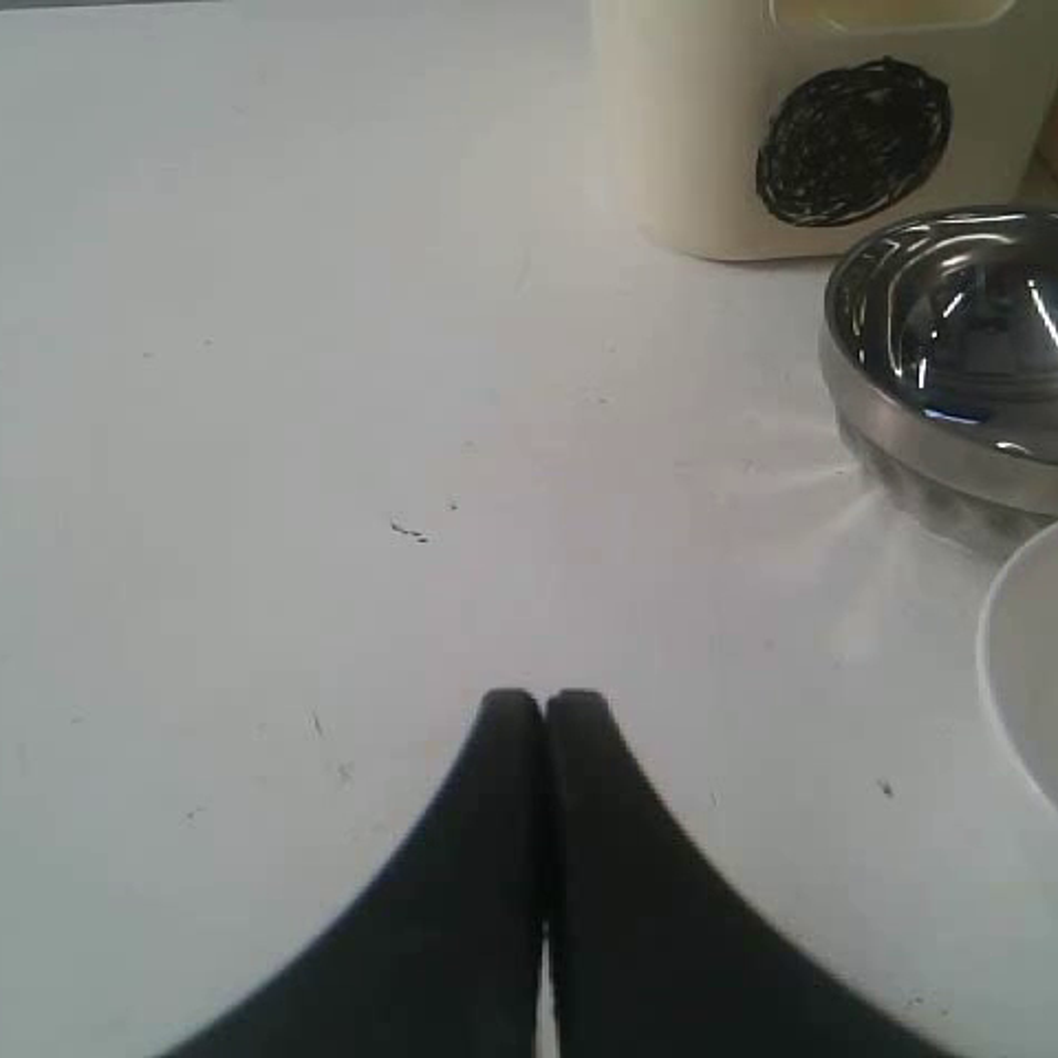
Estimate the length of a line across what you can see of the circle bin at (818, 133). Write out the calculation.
Real size ≈ 14.6 cm
Edges: (607, 130), (1039, 130)
Size in pixels = 1039 - 607 = 432 px
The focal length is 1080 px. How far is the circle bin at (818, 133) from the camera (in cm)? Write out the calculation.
Depth = focal length * real size / size in pixels = 1080 * 14.6 / 432 = 36.5 cm
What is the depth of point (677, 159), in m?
0.37
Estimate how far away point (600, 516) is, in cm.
30.5
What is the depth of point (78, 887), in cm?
22.3
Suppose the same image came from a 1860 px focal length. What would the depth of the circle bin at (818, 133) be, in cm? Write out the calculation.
Depth = focal length * real size / size in pixels = 1860 * 14.6 / 432 = 62.9 cm
